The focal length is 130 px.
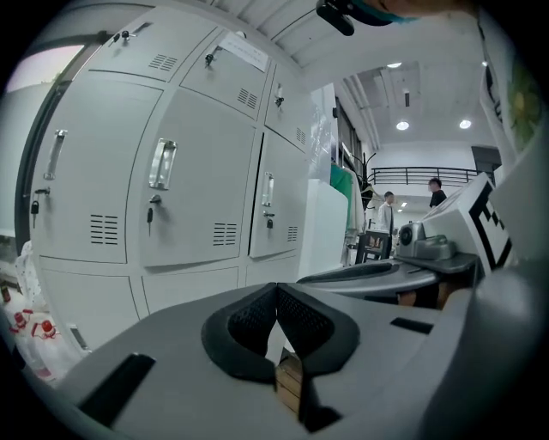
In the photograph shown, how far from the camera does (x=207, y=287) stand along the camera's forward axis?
31.3cm

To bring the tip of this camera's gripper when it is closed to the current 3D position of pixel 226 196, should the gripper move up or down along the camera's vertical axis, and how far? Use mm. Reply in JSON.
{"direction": "up", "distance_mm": 115}

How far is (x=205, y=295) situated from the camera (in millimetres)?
309

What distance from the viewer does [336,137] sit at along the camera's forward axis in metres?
1.94

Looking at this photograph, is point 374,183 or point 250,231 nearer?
point 250,231

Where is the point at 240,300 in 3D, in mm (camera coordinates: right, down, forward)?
(-22, 52, 73)

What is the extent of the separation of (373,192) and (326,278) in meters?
1.74

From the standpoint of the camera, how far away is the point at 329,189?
2.155 ft

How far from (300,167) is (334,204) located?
320 millimetres

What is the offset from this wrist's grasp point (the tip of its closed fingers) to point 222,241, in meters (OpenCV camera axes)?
(-0.152, 0.009, 0.226)

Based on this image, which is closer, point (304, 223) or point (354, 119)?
point (304, 223)

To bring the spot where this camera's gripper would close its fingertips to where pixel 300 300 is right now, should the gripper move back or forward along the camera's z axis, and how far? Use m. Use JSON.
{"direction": "back", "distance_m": 0.035}

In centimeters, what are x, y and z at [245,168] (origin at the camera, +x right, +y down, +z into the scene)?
(-8.9, -15.3, 36.7)

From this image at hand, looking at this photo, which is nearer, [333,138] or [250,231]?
[250,231]

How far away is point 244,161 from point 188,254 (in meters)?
0.30

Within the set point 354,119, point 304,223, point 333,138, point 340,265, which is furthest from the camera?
point 354,119

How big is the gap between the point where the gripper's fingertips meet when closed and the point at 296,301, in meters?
0.03

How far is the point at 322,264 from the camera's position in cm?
69.0

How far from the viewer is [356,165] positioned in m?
4.06

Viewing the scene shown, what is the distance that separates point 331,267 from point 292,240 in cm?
45.8

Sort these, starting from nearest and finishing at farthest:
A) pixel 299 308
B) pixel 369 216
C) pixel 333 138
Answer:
pixel 299 308
pixel 333 138
pixel 369 216

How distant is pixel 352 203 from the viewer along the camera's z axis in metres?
1.15

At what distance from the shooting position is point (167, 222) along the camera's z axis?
0.756 ft

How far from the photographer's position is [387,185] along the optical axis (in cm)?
453.5

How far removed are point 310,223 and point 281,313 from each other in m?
0.52

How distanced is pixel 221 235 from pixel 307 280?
277 millimetres

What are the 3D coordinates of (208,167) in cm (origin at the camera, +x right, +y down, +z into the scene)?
(-16.6, -12.8, 28.6)
